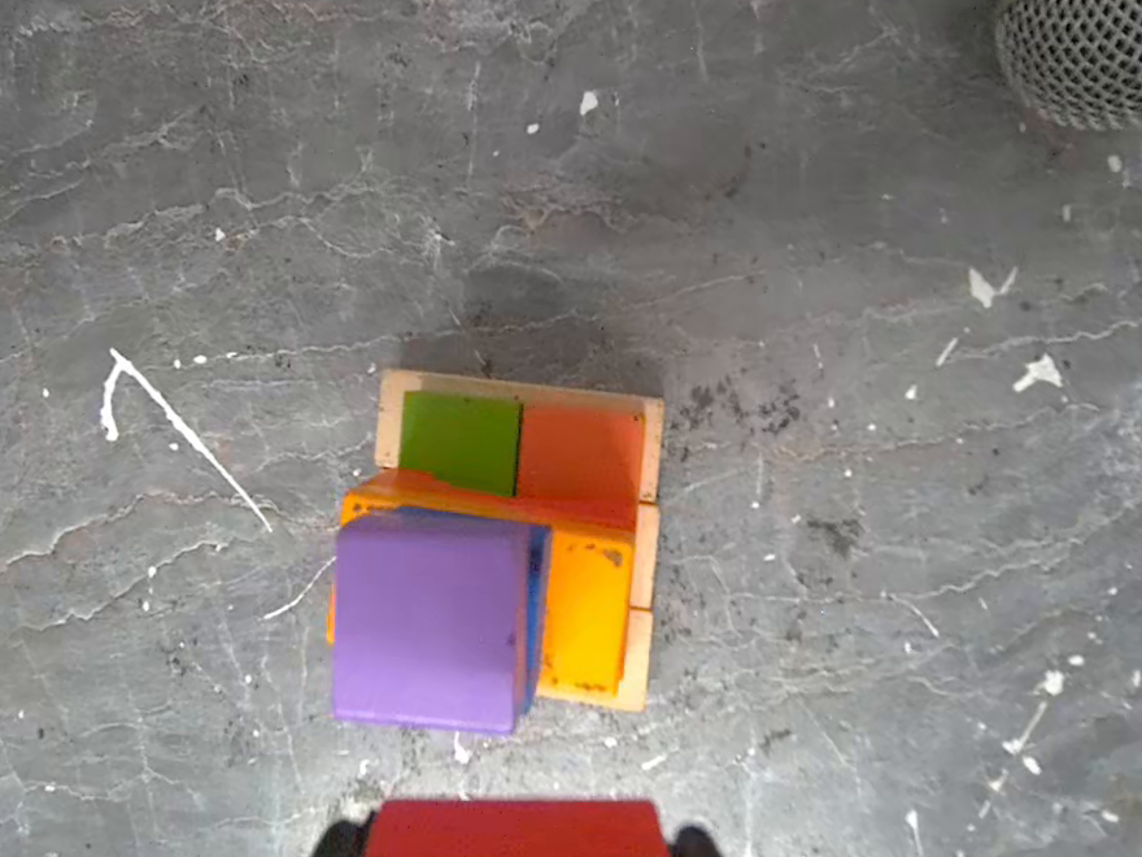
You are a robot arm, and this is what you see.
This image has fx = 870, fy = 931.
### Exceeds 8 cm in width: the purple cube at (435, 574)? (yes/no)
no

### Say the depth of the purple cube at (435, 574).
13.6 cm

